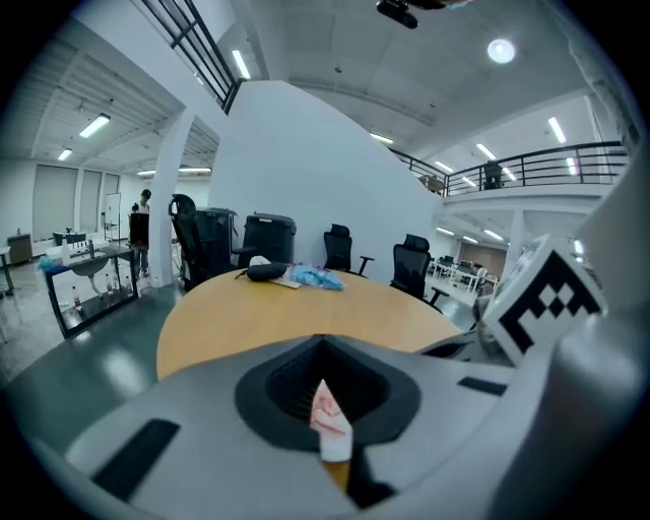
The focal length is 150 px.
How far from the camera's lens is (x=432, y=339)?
38.0 centimetres

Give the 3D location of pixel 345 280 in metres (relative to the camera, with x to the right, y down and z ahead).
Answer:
(0.126, 0.116, 0.830)

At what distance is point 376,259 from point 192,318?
2455mm

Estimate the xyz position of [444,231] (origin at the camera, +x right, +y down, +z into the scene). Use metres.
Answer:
(4.699, -1.114, 4.976)

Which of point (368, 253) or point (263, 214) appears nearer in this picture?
point (263, 214)

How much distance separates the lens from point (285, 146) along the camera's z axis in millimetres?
1967

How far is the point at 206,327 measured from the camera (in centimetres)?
28.7

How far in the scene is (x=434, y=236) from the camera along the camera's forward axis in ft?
16.403

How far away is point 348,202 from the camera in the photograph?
2.222 meters

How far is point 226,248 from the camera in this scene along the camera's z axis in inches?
68.41

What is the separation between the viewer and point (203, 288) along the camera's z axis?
44.3 cm

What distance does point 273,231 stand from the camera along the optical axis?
1578 millimetres

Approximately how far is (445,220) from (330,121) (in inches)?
178.58

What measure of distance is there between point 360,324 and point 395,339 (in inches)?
4.38

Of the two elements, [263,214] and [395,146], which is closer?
[263,214]

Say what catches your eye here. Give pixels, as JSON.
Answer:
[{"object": "thick white column", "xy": [168, 193]}, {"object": "dark metal railing", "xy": [538, 168]}]

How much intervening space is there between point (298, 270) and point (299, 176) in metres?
1.892
